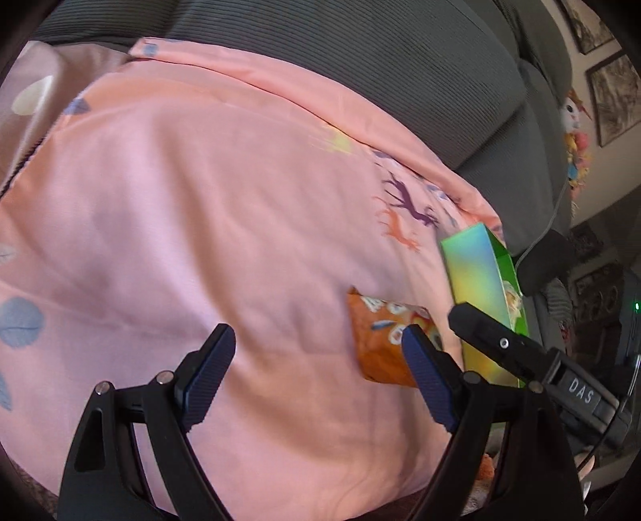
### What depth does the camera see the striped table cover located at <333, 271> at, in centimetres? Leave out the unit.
Not in frame.

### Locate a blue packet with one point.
Blue packet not found.

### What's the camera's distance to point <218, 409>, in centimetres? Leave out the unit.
10.8

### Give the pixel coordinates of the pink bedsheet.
<200, 225>

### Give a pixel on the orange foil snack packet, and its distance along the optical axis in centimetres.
<384, 340>, 15.9 centimetres

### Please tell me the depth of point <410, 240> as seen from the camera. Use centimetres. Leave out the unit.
28.3

